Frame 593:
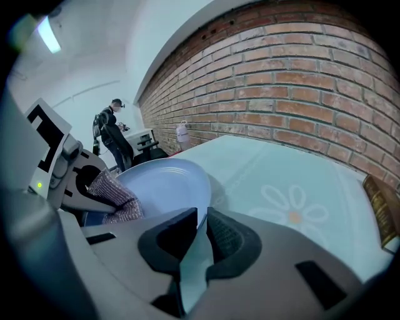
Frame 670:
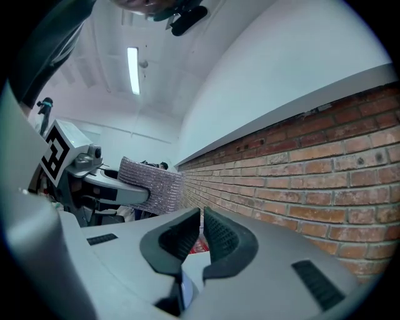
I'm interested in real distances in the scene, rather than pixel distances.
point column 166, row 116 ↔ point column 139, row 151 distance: 1.490 metres.
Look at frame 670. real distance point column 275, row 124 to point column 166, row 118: 3.295 metres.
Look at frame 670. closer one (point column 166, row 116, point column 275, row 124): Point column 275, row 124.
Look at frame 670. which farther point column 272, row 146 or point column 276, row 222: Point column 272, row 146.
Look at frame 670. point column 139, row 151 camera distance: 2.521 metres.
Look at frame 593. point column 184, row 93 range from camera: 0.655 metres.
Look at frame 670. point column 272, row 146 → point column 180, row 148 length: 1.956 metres.
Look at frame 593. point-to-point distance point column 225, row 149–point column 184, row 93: 0.628 metres.
